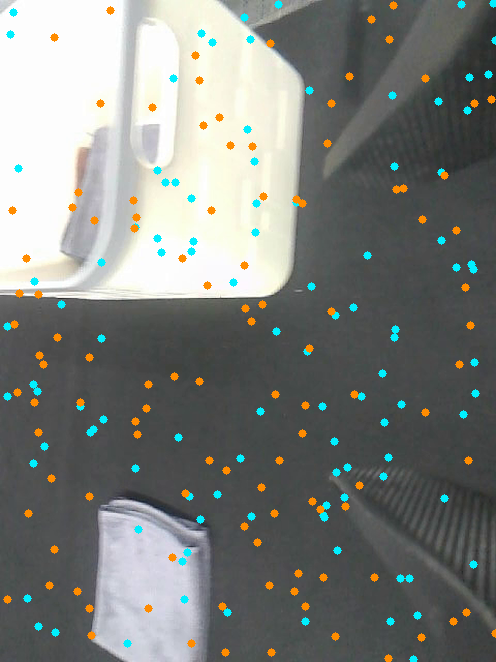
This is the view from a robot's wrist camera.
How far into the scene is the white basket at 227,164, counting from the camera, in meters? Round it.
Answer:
around 0.39 metres
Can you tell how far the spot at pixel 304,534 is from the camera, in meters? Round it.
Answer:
around 0.45 metres
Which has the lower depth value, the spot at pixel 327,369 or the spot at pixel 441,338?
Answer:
the spot at pixel 441,338
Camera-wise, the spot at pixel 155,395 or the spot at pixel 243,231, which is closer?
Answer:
the spot at pixel 243,231
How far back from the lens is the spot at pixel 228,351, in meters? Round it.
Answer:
around 0.52 metres
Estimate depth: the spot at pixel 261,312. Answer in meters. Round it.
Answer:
around 0.50 metres
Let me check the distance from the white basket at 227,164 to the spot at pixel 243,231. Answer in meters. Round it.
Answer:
around 0.05 metres
